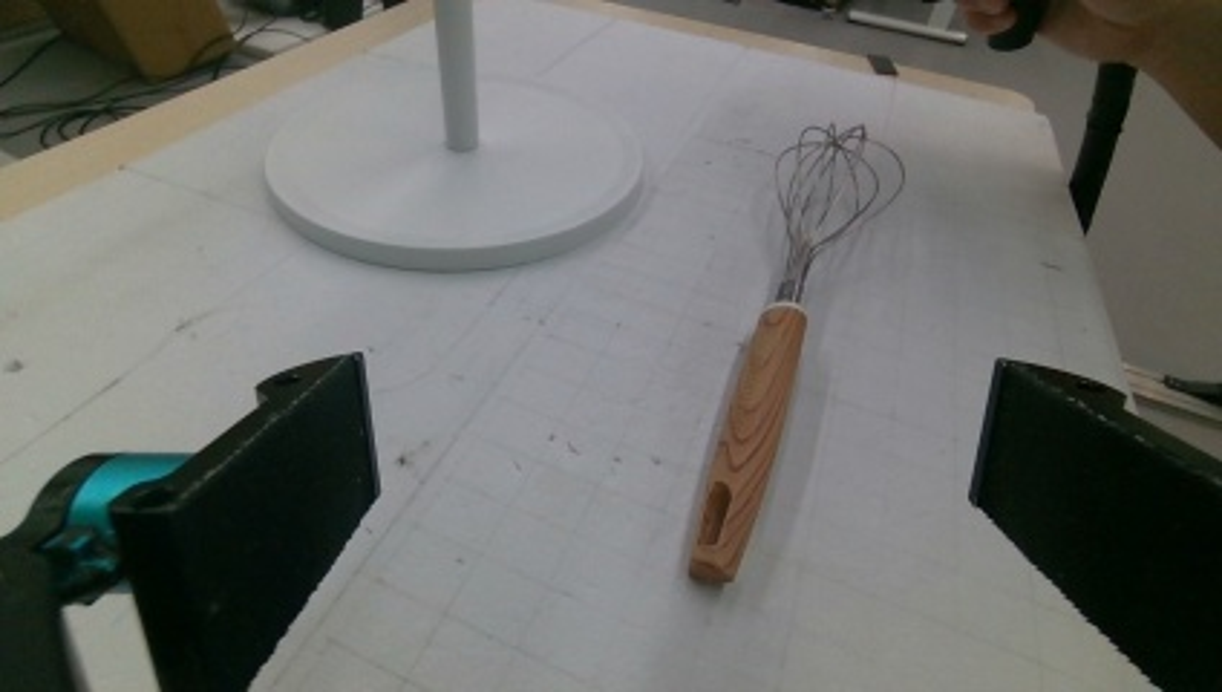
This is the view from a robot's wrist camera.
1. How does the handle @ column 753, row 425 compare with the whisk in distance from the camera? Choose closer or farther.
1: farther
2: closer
2
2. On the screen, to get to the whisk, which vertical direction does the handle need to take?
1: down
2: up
2
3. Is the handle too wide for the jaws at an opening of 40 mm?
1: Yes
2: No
2
